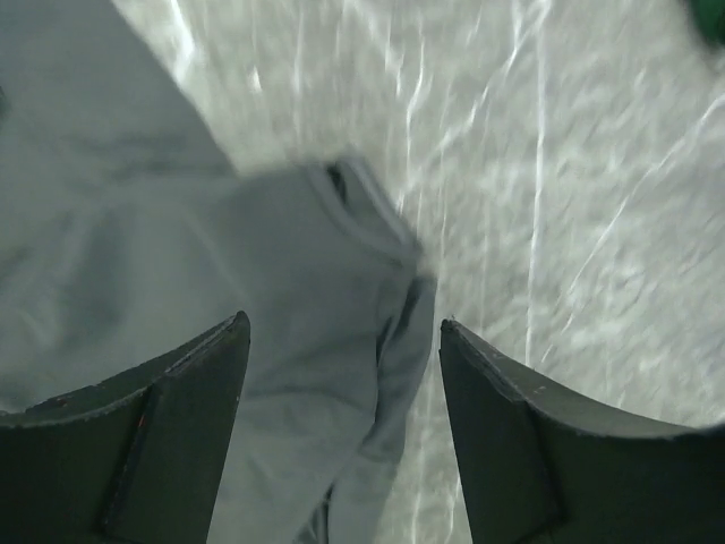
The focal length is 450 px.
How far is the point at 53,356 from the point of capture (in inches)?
9.74

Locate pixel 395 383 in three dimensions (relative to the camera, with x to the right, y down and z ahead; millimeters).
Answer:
(22, 68, 276)

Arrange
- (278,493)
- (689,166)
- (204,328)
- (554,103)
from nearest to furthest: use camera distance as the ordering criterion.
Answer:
1. (204,328)
2. (278,493)
3. (554,103)
4. (689,166)

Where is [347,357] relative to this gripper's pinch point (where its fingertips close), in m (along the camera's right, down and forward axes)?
(-0.002, 0.031, 0.112)

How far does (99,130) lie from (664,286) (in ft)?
1.408

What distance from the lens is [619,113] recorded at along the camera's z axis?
1.158ft

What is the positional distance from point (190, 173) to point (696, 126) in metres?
0.410

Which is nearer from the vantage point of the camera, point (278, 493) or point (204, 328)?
point (204, 328)

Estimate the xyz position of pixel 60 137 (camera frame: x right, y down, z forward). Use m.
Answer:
(-0.170, -0.078, 0.248)

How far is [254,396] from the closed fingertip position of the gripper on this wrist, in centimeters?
11.7

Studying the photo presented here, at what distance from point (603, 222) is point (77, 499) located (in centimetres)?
37.5

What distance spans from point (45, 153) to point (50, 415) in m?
0.239

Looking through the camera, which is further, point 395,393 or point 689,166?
point 689,166

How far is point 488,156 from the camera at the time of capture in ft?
1.054

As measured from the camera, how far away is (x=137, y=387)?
0.087 meters

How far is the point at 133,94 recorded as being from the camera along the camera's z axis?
258 mm

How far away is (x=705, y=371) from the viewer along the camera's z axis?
37.8cm

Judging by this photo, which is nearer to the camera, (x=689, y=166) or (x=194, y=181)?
(x=194, y=181)

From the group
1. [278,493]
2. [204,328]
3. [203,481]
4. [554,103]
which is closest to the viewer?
[203,481]

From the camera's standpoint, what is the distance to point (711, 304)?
380 millimetres

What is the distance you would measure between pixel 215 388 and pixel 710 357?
0.432 m

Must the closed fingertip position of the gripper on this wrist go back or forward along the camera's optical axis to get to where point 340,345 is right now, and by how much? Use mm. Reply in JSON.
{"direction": "forward", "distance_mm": 108}

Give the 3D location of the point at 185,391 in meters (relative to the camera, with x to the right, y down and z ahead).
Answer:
(-0.039, 0.026, 0.097)

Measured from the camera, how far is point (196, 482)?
10.5 centimetres

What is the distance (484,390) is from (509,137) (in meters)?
0.274

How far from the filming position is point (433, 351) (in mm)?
309

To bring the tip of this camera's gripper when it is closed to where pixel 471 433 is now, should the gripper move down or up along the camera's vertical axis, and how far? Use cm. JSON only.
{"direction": "down", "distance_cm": 2.1}
